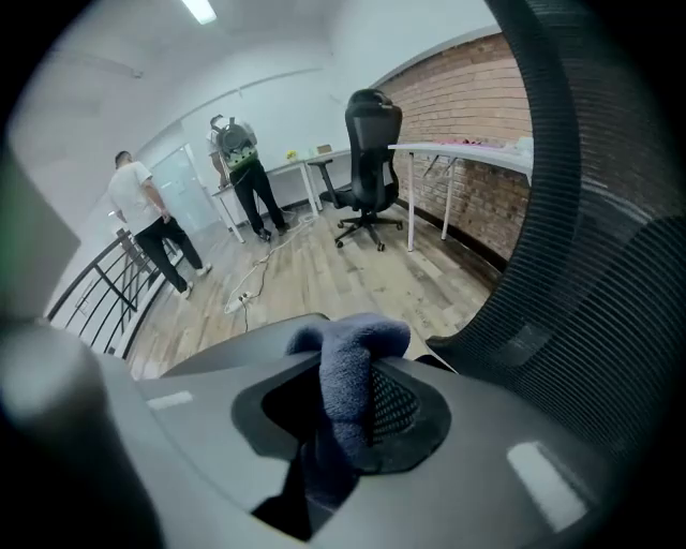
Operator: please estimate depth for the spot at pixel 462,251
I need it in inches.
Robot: 42.3in
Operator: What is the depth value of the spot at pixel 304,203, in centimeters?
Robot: 260.1cm
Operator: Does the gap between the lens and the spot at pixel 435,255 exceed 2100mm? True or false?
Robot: false
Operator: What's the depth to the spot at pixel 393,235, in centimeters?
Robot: 139.4cm
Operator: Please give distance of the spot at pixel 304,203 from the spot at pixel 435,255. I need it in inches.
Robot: 90.5in
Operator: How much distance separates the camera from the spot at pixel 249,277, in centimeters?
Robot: 136.5cm
